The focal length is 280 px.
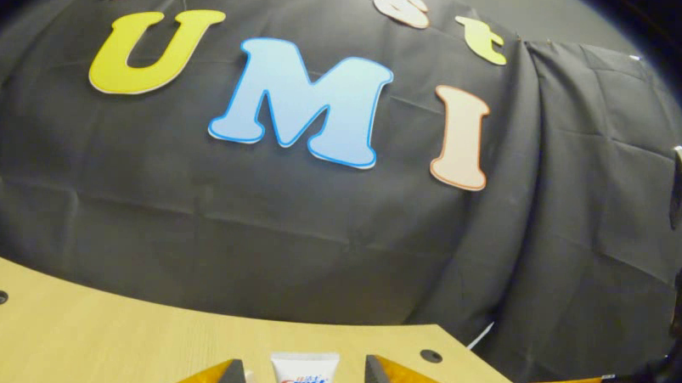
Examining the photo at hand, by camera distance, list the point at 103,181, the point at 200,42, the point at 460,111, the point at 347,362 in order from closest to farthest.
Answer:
the point at 347,362 < the point at 103,181 < the point at 200,42 < the point at 460,111

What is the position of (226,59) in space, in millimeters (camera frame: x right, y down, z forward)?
(-285, -421, 607)

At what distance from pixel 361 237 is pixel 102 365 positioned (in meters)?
0.642

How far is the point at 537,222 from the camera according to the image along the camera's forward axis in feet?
2.395

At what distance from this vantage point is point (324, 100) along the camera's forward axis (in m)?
0.662

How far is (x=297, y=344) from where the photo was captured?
456mm

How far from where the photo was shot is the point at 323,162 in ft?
2.172

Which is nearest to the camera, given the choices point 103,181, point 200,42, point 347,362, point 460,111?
point 347,362

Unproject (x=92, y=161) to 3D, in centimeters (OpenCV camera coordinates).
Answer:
(-61.1, -12.6, 47.0)

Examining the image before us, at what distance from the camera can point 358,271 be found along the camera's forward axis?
68.7 cm

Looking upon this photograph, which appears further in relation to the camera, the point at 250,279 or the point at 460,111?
the point at 460,111

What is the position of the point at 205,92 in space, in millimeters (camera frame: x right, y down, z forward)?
(-325, -299, 589)

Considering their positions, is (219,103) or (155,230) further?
(219,103)

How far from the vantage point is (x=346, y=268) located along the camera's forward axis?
0.676 metres

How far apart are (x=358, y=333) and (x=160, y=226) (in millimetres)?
565

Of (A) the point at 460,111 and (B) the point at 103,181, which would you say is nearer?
(B) the point at 103,181

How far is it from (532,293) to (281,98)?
975 mm

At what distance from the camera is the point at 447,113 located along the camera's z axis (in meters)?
0.745

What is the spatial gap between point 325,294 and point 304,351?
0.233 m

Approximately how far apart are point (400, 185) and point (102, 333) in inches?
29.79

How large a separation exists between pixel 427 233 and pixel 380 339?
0.353 meters

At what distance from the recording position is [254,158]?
24.29 inches

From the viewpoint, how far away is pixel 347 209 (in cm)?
67.4
